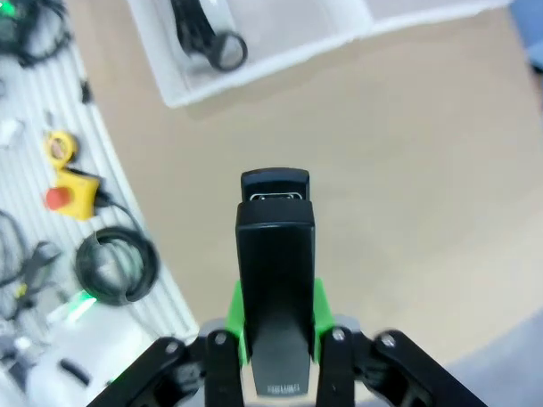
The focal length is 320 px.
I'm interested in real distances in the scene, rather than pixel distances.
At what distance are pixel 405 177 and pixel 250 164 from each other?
19.3 centimetres

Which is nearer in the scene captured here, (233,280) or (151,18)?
(151,18)

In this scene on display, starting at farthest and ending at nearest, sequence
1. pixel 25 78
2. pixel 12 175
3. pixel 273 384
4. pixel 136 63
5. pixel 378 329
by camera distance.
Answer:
1. pixel 12 175
2. pixel 25 78
3. pixel 378 329
4. pixel 136 63
5. pixel 273 384

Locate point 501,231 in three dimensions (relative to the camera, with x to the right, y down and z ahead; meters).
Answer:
(0.342, 0.041, 0.394)

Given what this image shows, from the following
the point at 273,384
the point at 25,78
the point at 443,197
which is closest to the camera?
the point at 273,384

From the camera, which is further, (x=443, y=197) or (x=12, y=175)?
(x=12, y=175)

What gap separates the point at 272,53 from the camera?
351 mm

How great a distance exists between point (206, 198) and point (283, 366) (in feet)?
0.95

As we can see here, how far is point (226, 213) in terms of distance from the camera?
0.39 m

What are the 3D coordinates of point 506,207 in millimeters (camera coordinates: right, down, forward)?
(346, 5, 387)

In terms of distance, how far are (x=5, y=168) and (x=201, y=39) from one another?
21.92 inches

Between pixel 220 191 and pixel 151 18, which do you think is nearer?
pixel 151 18

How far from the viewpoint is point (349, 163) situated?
0.38 meters

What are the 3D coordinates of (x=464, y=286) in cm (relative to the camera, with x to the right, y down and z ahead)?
(28.7, 12.3, 41.2)

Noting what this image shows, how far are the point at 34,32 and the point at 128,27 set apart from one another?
33.9 cm

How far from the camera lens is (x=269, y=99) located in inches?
14.36

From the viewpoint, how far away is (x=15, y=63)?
473 millimetres

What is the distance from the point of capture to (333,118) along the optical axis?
1.209 ft

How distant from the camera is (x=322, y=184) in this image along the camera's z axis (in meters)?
0.39

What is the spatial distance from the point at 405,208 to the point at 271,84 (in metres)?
0.23

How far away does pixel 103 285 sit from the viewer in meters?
0.53

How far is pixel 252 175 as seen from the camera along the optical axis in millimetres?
138

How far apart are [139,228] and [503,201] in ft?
1.94
